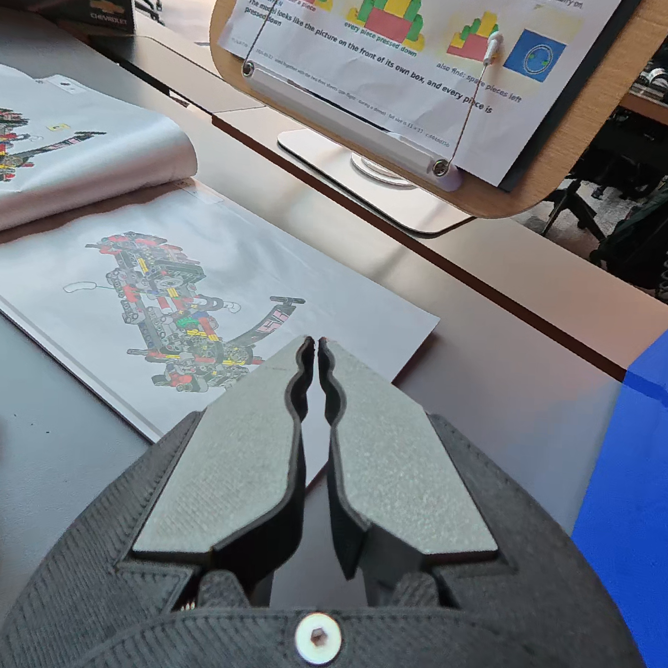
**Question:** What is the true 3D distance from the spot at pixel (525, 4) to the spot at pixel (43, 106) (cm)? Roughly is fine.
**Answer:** Somewhere around 39 cm.

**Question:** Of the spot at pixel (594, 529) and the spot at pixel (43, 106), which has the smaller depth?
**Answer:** Closer: the spot at pixel (594, 529)

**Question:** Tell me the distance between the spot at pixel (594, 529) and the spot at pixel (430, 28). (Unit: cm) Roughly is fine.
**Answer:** Approximately 35 cm.

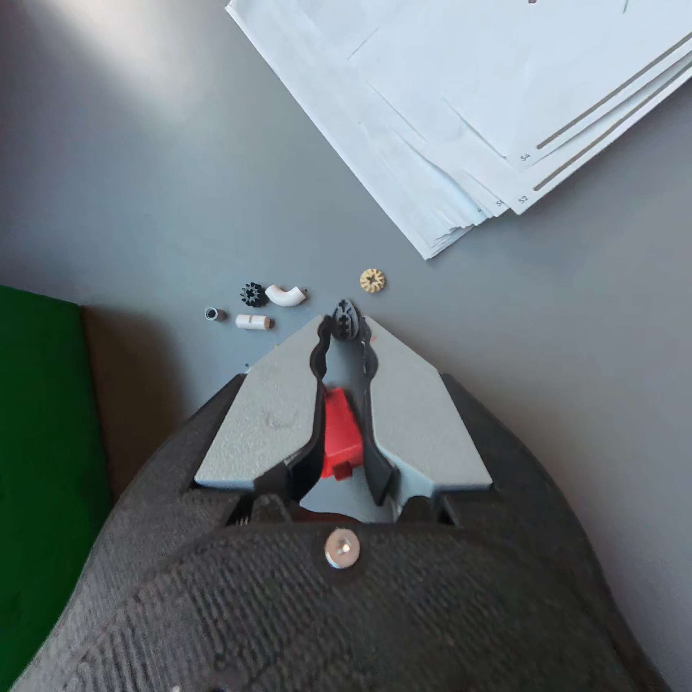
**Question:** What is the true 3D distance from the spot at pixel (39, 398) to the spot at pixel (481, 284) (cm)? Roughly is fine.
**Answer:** Somewhere around 23 cm.

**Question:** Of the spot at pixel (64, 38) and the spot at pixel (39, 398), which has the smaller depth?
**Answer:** Closer: the spot at pixel (39, 398)

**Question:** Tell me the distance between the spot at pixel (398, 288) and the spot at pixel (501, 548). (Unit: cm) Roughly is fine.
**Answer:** Approximately 12 cm.

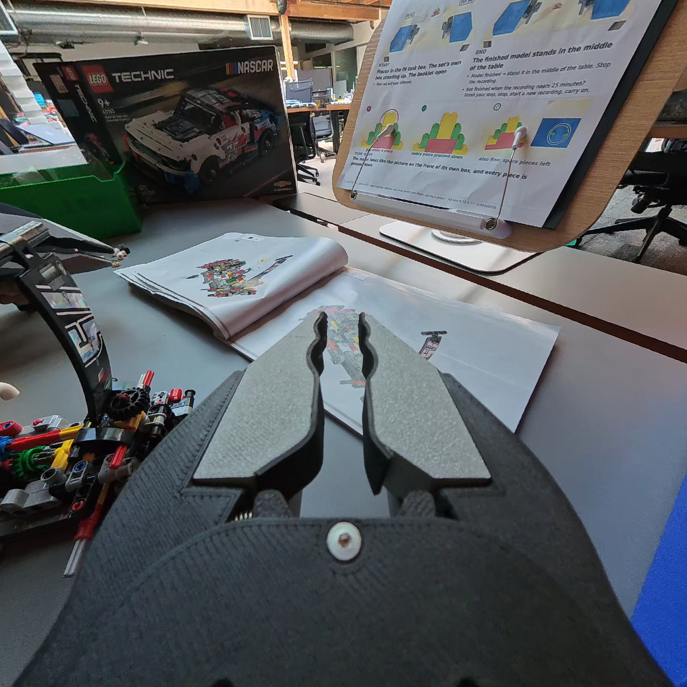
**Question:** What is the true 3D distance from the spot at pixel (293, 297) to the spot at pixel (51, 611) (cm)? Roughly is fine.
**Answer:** Somewhere around 28 cm.

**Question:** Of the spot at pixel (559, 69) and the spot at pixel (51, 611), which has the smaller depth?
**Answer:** Closer: the spot at pixel (51, 611)

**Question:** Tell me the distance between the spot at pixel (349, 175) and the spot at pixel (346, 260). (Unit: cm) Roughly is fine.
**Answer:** Approximately 14 cm.

